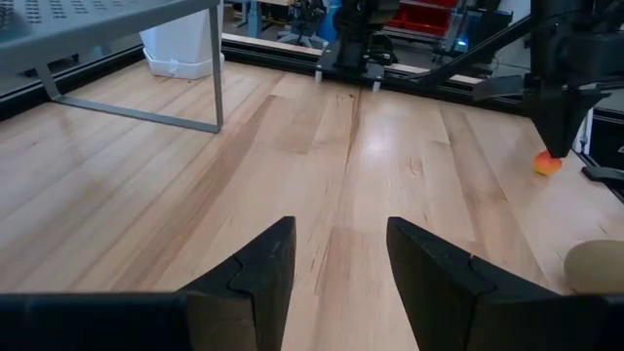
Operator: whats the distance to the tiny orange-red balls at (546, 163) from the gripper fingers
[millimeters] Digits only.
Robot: 410
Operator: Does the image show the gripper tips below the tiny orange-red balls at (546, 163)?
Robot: yes
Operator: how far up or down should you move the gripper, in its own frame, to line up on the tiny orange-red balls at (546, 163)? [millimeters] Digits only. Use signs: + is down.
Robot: 63
